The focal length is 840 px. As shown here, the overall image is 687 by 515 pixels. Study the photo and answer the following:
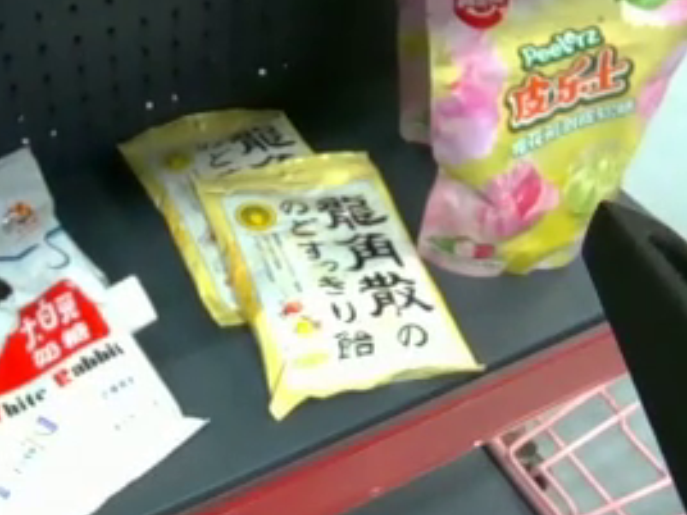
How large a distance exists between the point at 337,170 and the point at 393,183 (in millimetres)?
52

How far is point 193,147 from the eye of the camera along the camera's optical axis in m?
0.61

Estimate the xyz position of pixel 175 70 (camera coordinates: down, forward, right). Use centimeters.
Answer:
(-13.8, 61.0, -12.4)

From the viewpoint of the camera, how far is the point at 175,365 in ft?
1.65

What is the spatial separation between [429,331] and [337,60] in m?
0.26

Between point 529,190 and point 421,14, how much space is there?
160mm

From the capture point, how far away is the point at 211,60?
2.042 feet

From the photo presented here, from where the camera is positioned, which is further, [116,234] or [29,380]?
[116,234]

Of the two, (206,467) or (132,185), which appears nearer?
(206,467)

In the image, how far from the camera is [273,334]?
0.50m

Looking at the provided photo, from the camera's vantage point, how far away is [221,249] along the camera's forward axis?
1.787 ft

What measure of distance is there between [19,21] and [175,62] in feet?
0.41

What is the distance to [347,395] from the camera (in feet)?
1.66

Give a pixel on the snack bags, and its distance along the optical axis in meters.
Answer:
(347, 277), 0.537 meters

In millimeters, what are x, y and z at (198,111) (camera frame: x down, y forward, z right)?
(-113, 646, -113)

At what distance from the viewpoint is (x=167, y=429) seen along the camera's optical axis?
46.1 cm

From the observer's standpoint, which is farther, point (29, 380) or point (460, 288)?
point (460, 288)

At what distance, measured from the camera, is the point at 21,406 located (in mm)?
429
